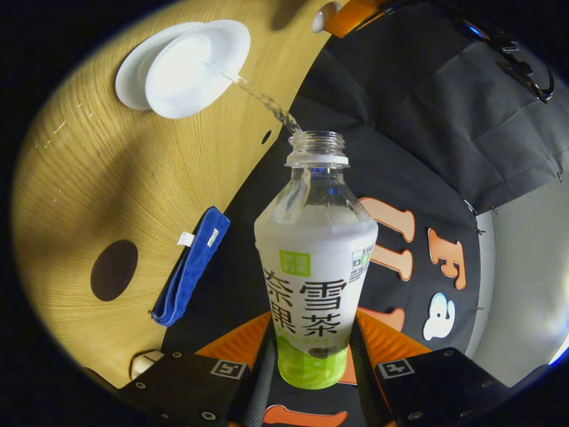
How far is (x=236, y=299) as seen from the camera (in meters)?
0.481

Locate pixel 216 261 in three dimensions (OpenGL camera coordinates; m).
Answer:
(-0.188, -0.145, -0.519)

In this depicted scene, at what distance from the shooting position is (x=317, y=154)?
0.085m

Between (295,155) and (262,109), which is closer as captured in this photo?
(295,155)

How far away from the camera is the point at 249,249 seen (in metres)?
0.547

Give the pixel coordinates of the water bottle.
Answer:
(315, 267)

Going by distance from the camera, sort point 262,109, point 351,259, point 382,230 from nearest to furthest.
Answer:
point 351,259
point 262,109
point 382,230

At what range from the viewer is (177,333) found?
40.8 centimetres

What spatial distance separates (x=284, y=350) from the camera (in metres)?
0.104

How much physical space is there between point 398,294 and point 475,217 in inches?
38.42

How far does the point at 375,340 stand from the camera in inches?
3.14

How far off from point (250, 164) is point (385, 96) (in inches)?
28.04

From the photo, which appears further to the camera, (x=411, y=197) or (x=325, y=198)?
(x=411, y=197)

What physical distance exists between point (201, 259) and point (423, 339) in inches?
32.04

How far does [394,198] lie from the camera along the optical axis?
70.5 cm

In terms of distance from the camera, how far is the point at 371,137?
31.91 inches

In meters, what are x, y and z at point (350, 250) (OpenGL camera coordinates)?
(0.025, -0.016, -0.073)

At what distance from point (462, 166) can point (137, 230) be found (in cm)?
130.5
